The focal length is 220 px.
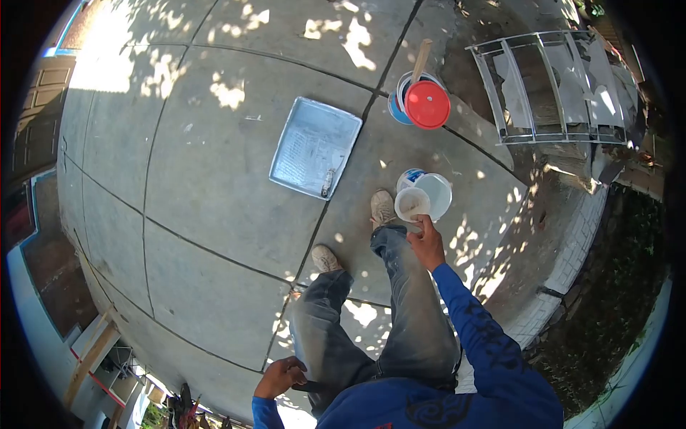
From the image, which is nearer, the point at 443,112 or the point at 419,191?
the point at 419,191

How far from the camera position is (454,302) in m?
0.40

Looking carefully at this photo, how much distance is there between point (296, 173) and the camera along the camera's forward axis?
34.42 inches

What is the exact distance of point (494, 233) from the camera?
3.400 feet

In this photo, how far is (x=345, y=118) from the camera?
31.93 inches

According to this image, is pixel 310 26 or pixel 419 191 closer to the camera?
pixel 419 191

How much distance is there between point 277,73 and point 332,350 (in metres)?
1.00

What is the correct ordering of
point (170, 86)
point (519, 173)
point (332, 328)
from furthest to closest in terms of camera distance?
point (519, 173) > point (170, 86) > point (332, 328)

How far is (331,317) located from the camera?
1.885ft

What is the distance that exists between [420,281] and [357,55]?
87.5 centimetres

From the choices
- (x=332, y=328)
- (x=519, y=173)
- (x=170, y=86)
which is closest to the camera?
(x=332, y=328)

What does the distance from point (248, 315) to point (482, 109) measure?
67.80 inches

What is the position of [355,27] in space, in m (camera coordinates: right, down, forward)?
(0.055, -0.810, 0.684)

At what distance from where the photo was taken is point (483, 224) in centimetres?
101.2

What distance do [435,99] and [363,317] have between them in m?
1.13

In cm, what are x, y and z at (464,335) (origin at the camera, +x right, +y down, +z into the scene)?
(25.1, 24.3, 35.4)

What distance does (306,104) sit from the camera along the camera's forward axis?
0.78 meters

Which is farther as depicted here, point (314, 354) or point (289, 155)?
point (289, 155)

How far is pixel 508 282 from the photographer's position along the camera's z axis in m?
1.19

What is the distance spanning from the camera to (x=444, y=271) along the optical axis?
44.7 centimetres

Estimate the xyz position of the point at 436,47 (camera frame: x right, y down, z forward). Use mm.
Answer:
(427, -769, 716)

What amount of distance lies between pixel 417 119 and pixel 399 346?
0.70 metres

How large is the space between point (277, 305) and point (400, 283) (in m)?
0.81
